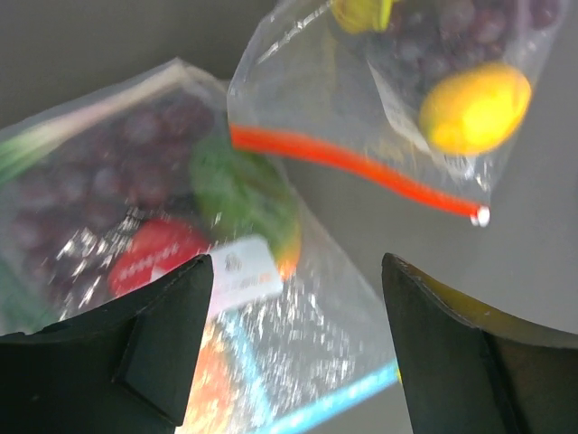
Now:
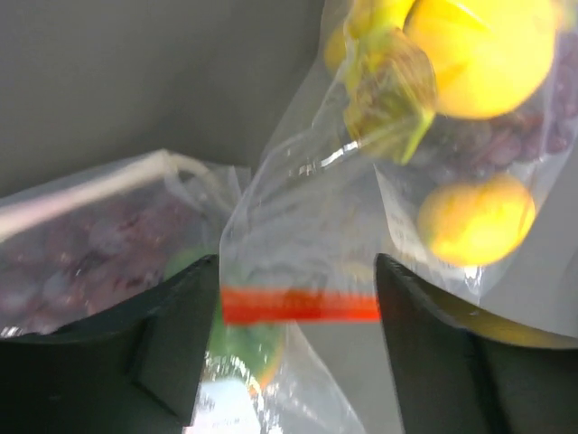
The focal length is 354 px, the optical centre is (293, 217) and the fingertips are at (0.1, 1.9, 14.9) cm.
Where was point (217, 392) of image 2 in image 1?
[242, 252]
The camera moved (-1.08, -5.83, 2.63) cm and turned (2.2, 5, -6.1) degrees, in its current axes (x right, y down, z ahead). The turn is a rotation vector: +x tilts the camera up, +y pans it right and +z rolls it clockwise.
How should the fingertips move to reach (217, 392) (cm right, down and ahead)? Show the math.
In image 1: (242, 252)
Lens distortion: small
Without the rotation = (242, 252) rotated by (-2.2, -5, 6.1) degrees = (205, 259)
Parallax in y = 259 − 392 = -133 px
Pixels from centre = 259 − 217 = 42 px
Depth = (focal length × move down − pixels from centre × move ahead) / parallax = (354 × (-5.83) − 42 × 2.63) / (-133) = (-2063.82 − 110.46) / (-133) = -2174.28 / (-133) = 16.3 cm
Right of the camera = (x − centre x) × depth / focal length = (217 − 293) × 16.3 / 354 = -3.5 cm
Down from the camera = (y − centre y) × depth / focal length = (392 − 217) × 16.3 / 354 = 8.1 cm
Offset = (right, down, depth) − fingertips = (-3.5, 8.1, 16.3) − (0.1, 1.9, 14.9) = (-3.6, 6.2, 1.4) cm
Would closing now pinch that exact spot? no
